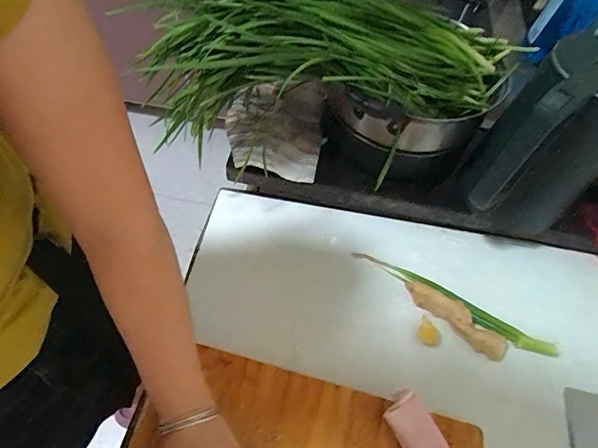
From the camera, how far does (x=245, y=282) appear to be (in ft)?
1.961

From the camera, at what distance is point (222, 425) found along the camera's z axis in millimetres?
426

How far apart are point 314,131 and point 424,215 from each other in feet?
0.709

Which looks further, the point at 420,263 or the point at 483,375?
the point at 420,263

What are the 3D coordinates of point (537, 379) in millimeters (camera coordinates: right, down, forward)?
(298, 195, 544)

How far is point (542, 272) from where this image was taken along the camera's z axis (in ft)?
2.033

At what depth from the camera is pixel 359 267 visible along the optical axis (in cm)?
62.6

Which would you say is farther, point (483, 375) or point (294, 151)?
point (294, 151)

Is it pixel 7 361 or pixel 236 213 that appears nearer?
pixel 7 361

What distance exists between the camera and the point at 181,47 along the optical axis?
20.58 inches

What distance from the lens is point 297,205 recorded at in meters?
0.691

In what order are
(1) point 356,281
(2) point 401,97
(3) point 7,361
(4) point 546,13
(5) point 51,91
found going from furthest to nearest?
(4) point 546,13 → (1) point 356,281 → (2) point 401,97 → (3) point 7,361 → (5) point 51,91

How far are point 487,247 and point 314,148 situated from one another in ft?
1.000

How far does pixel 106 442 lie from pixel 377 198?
3.165ft

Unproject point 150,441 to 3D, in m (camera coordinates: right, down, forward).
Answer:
(-0.162, 0.237, 0.449)

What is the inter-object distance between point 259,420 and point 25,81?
0.393 m

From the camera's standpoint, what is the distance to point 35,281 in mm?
372

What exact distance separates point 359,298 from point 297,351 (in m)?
0.118

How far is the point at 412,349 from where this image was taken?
1.830 feet

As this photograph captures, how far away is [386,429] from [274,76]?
16.72 inches

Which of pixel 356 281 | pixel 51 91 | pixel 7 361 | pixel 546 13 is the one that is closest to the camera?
pixel 51 91

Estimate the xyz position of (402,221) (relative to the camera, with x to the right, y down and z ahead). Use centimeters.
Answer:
(16.4, -0.4, 67.7)

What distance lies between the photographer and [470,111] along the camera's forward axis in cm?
57.5
